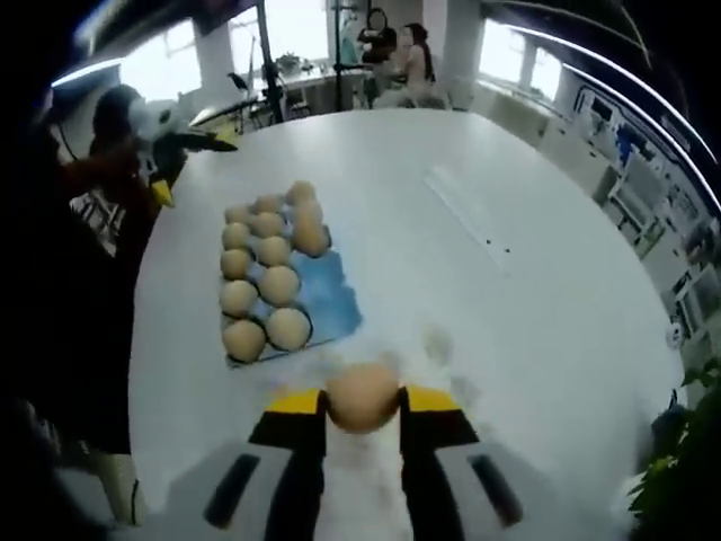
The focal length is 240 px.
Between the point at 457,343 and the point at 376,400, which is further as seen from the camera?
the point at 457,343

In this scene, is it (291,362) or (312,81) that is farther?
(312,81)

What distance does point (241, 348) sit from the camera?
7.24 inches

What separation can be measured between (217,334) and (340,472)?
203 millimetres

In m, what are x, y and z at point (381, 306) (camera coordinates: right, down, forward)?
(0.020, 0.032, 0.262)

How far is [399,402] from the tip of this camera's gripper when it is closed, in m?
0.027

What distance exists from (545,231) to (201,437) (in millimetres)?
603

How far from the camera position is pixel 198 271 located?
0.959 feet

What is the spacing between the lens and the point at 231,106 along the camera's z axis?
565 millimetres

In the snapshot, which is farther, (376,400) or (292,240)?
(292,240)

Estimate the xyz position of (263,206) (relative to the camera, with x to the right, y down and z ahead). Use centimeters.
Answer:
(-13.7, -9.7, 29.4)

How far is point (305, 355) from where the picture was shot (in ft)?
0.646

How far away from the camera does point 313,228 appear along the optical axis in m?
0.261

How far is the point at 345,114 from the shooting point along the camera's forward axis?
66.9 cm

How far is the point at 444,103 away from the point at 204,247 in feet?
7.840

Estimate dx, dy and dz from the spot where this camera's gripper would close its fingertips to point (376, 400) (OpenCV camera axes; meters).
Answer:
(-0.005, -0.001, -0.033)

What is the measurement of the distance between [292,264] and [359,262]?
3.50 inches

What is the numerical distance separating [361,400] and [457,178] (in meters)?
0.455

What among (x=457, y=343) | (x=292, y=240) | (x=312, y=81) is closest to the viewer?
(x=457, y=343)

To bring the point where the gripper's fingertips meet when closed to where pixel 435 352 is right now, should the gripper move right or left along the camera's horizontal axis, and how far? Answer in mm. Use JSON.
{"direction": "right", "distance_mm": 56}

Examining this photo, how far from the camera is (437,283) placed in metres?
0.278

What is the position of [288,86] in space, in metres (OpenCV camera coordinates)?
(-0.651, -1.680, 1.501)

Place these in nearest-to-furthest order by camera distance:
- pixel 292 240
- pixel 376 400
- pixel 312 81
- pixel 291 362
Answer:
pixel 376 400
pixel 291 362
pixel 292 240
pixel 312 81

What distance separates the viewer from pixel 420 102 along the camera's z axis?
169.4cm

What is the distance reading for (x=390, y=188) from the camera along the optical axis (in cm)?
39.0

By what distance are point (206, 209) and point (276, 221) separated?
0.238 meters

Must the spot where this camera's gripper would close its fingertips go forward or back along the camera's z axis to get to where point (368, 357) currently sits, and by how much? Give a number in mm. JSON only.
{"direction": "forward", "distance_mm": 69}
